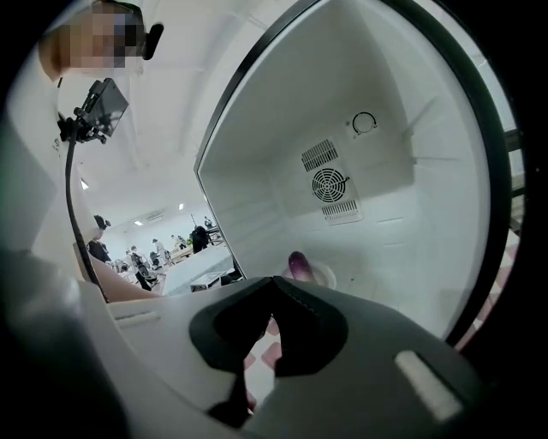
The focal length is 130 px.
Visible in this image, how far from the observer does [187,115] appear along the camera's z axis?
2.19 metres

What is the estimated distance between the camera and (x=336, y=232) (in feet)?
1.08

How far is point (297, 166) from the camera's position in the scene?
332mm

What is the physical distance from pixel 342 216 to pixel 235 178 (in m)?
0.30

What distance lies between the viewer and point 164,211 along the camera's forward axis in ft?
13.99

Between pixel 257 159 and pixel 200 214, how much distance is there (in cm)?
536.3

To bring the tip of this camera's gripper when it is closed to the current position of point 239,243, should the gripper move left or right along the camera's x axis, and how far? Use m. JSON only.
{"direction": "left", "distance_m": 0.083}

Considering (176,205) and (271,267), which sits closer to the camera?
(271,267)

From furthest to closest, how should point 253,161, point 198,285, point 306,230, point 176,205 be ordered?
point 176,205, point 306,230, point 253,161, point 198,285

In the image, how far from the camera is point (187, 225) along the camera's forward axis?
14.887 feet

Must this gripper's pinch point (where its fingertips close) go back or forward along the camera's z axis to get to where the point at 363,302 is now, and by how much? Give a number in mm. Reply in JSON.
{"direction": "back", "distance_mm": 49}

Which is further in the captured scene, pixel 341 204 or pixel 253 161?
pixel 253 161

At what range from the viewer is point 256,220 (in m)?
0.37

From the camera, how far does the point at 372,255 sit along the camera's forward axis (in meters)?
0.28

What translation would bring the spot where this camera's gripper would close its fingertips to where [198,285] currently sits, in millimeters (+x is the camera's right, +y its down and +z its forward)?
(-154, 92, 127)

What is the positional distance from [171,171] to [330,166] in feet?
15.79

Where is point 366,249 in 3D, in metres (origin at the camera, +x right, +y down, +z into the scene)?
(0.234, 0.083, 0.284)

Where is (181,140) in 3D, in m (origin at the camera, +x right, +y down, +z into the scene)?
(-2.516, -2.111, 2.784)

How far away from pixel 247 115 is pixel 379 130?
0.24 meters

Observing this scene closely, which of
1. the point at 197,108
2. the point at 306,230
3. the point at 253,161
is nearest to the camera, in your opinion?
the point at 253,161

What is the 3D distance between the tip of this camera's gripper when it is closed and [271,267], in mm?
287

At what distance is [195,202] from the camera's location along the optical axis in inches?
189.76

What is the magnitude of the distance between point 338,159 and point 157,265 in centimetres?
655.9

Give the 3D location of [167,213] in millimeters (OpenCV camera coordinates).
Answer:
(-4254, -141, 4308)

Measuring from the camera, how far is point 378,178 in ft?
0.70

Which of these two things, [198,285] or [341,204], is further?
[341,204]

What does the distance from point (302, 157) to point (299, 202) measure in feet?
0.42
